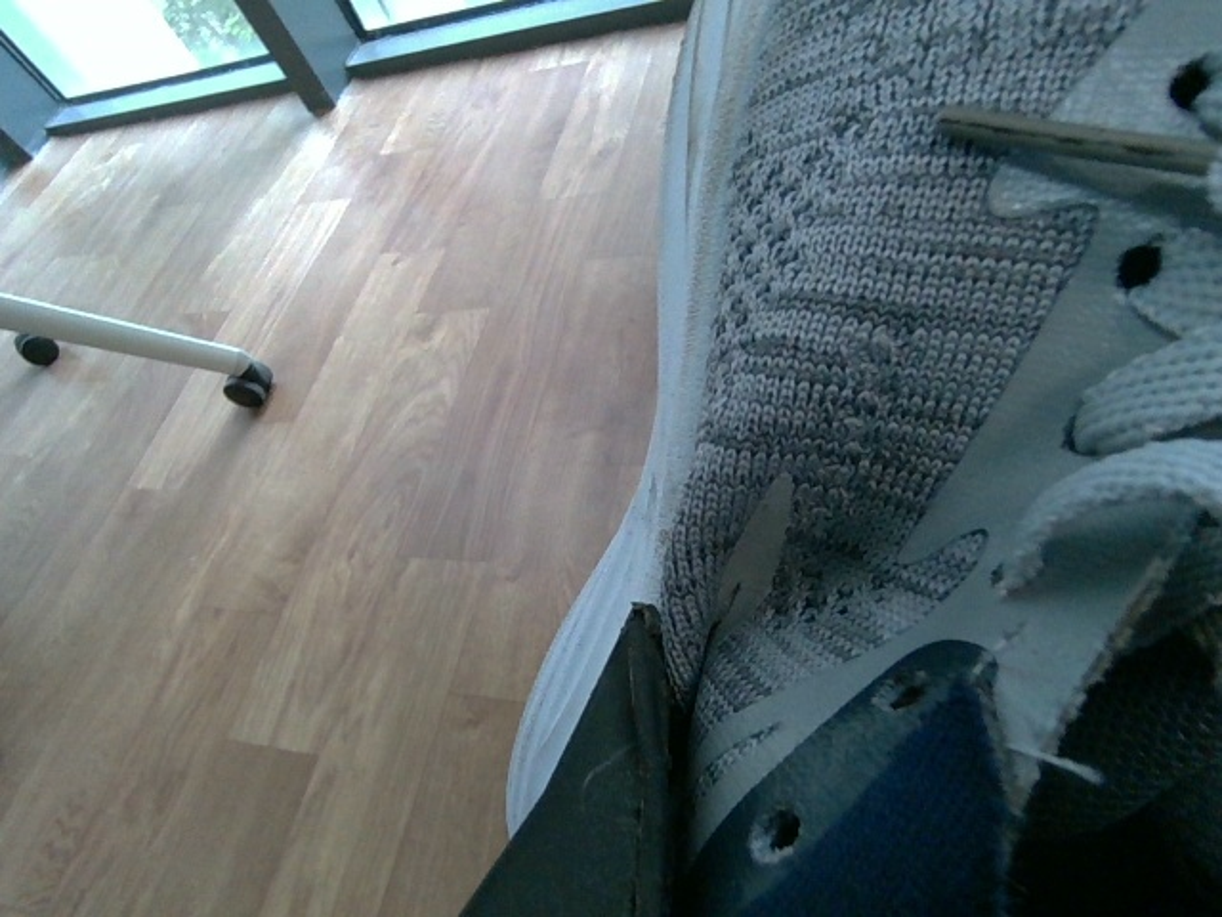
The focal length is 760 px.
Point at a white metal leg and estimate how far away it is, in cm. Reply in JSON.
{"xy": [214, 362], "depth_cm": 93.7}
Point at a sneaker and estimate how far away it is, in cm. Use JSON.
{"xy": [923, 545], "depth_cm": 7.8}
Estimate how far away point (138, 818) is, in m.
0.711
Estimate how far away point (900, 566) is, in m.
0.079
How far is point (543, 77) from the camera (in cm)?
118.6
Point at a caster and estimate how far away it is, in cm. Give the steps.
Pixel: (249, 390)
Edges: (239, 405), (260, 363)
Apparent size = √((260 - 239)² + (405 - 363)²) = 47 px
Real size ≈ 6.2 cm
Depth = focal length × real size / apparent size = 760 × 6.2 / 47 = 100.3 cm
